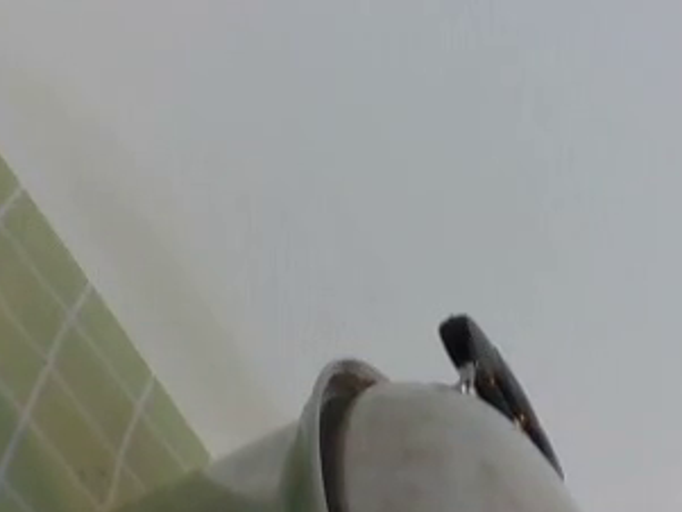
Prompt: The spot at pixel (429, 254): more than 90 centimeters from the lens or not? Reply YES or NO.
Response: NO.

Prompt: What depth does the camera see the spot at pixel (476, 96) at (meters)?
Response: ~0.558 meters.

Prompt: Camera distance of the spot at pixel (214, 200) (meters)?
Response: ~0.589 meters.

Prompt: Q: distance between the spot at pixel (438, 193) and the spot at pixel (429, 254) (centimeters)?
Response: ~2.8 centimeters.

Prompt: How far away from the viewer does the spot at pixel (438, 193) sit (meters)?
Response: ~0.575 meters.

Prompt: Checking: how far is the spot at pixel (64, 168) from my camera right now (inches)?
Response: ~23.2 inches.

